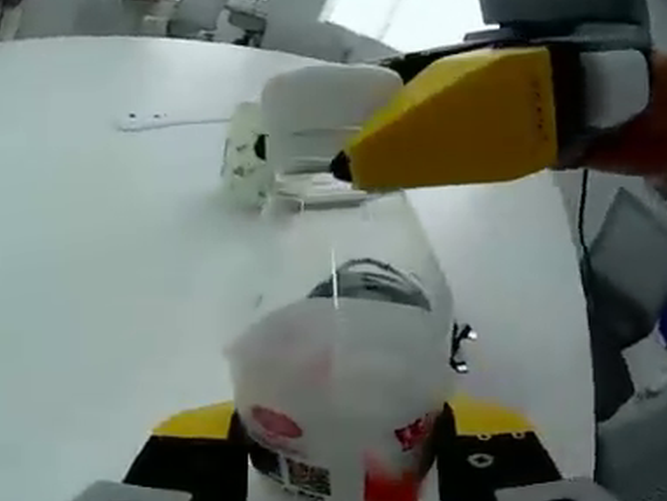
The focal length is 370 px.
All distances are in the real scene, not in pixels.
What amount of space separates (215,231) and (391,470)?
24.5 cm

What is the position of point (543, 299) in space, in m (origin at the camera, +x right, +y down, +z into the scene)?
(0.269, 0.064, 0.415)

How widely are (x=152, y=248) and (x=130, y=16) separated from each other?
3.61 meters

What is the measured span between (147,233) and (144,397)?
13.5 cm

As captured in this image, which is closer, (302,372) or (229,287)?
(302,372)

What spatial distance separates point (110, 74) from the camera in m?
0.48

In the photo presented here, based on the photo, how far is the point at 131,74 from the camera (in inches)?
20.21

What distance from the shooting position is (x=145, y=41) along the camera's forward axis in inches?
29.71

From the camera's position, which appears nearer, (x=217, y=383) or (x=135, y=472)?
(x=135, y=472)

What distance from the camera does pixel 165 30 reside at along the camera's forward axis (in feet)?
8.05

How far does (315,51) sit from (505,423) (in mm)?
3097

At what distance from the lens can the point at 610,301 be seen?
1.07 meters

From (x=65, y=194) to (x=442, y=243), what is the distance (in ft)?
1.31

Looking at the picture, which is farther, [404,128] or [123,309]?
[123,309]

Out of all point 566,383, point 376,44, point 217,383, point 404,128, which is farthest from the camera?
point 376,44

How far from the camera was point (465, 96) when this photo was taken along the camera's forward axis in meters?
0.06

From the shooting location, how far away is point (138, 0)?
2431 mm

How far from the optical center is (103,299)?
192 mm

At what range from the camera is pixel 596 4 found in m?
0.09

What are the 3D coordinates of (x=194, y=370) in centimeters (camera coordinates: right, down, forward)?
(-7.6, 6.6, 18.4)

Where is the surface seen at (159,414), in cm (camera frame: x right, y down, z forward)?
(-8.6, 8.1, 15.5)

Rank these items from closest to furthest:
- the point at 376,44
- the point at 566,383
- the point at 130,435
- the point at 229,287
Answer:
the point at 130,435 < the point at 229,287 < the point at 566,383 < the point at 376,44
